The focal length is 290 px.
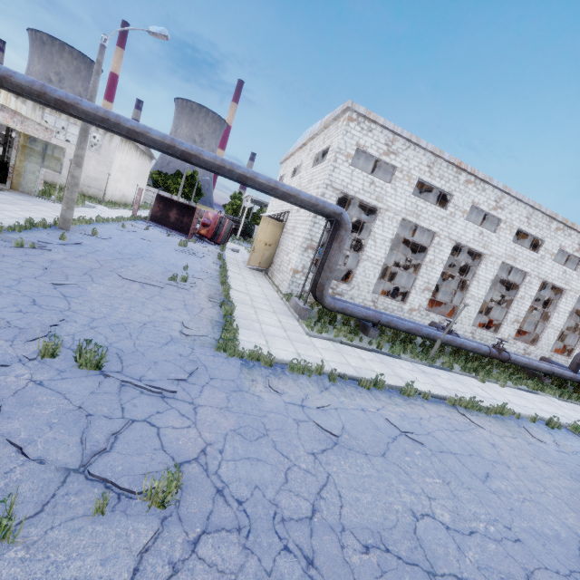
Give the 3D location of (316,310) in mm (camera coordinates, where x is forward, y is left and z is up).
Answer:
(16719, -1541, -1176)

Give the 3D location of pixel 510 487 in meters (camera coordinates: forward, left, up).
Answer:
(6.11, -4.65, -4.15)

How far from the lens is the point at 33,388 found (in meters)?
4.27

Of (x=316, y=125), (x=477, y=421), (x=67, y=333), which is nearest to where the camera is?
(x=67, y=333)

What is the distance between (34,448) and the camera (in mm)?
3398

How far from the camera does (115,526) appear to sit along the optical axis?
292cm

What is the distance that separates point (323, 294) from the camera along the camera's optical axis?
13492 millimetres

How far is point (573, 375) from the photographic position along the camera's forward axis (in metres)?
19.1

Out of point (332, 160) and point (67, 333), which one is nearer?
point (67, 333)

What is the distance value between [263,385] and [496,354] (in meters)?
16.4

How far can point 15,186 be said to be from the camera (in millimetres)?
19797

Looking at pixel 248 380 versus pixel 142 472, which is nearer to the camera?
pixel 142 472

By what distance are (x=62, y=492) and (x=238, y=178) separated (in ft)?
35.2

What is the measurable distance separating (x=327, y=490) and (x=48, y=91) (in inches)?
539

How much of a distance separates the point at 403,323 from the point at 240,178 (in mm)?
10569

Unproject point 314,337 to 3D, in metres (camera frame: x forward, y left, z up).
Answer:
(11.45, -0.95, -1.88)

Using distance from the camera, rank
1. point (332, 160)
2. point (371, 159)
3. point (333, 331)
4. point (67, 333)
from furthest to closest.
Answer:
1. point (371, 159)
2. point (332, 160)
3. point (333, 331)
4. point (67, 333)

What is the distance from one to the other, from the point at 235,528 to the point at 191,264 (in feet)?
50.2

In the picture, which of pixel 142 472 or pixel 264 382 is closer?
pixel 142 472

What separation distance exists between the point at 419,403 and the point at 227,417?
20.5ft

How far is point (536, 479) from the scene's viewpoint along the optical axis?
6.76m

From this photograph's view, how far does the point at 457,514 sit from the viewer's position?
4789 mm

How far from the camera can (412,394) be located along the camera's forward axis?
884cm
